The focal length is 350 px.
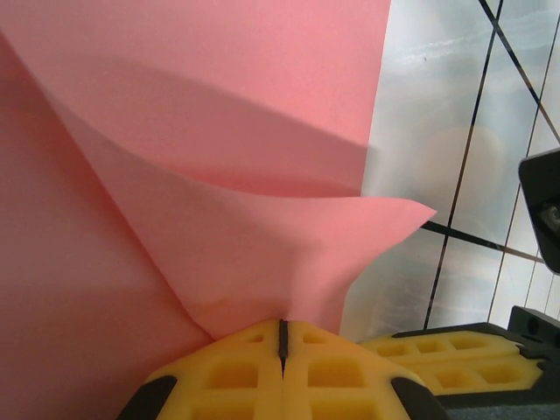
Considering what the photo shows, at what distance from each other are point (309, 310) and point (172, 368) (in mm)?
46

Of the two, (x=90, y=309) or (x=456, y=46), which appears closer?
(x=90, y=309)

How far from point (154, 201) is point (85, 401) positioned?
0.130ft

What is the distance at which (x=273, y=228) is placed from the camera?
8.7cm

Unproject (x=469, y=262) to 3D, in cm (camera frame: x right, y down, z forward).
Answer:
(10.5, 2.8, 18.9)

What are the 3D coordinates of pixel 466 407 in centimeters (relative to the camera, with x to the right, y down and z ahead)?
(4.3, 4.4, 7.8)

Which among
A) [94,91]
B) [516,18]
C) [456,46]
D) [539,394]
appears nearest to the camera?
[94,91]

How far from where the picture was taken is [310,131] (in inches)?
3.59

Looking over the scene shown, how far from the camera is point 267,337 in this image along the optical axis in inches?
3.16

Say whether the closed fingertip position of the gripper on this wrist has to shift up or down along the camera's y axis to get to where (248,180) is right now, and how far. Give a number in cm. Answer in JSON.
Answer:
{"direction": "up", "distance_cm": 4.1}

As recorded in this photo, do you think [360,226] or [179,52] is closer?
[179,52]

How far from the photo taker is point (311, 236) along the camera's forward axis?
0.316 feet

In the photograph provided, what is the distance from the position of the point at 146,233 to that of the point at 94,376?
1.13 inches

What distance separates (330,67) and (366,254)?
6.0 centimetres

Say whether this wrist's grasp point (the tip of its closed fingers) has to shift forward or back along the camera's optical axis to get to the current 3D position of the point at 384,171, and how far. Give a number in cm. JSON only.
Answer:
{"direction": "forward", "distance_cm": 2.5}

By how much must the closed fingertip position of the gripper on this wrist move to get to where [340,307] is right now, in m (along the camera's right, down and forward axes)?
(0.019, -0.003, 0.019)

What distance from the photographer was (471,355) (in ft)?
0.335

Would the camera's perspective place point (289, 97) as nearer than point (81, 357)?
No

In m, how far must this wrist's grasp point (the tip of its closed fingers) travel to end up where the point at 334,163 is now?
0.051

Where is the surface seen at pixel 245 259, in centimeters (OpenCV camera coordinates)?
(-0.8, 1.1, 8.4)

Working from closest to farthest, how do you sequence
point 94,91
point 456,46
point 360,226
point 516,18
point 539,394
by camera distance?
point 94,91, point 539,394, point 360,226, point 456,46, point 516,18

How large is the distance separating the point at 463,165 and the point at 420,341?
0.089 meters

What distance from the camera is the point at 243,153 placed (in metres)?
0.077

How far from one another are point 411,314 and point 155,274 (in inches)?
4.77

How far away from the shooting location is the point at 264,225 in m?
0.085

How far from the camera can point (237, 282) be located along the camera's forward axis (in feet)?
0.275

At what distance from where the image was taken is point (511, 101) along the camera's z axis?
0.194m
